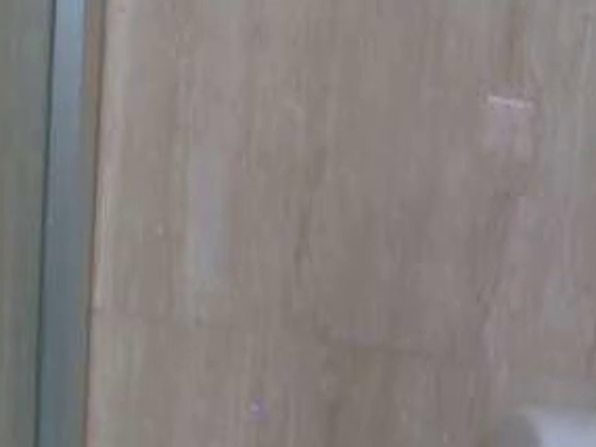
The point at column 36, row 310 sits 60.3 cm from the camera.
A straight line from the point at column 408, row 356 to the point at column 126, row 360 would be 25.2 cm long.
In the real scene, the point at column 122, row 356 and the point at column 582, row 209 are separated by 44.0 cm, point to point.
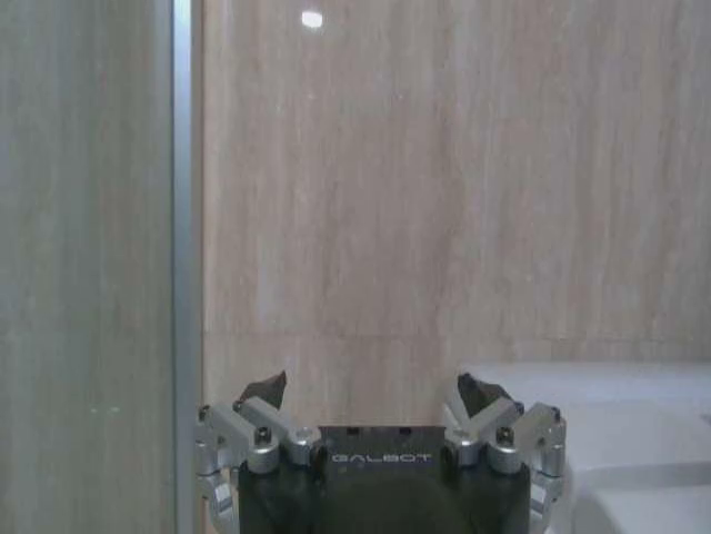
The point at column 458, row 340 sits 59.0 cm from the camera.
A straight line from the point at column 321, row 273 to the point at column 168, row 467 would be 29.7 cm long.
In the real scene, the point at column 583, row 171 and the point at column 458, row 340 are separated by 30.1 cm, point to point.
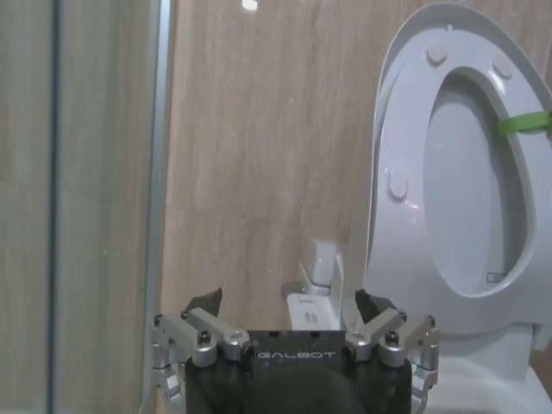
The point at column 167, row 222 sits 72.4 cm from the camera.
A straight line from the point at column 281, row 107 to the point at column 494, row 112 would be 46.5 cm long.
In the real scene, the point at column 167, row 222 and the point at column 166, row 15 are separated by 37.4 cm, point to point.
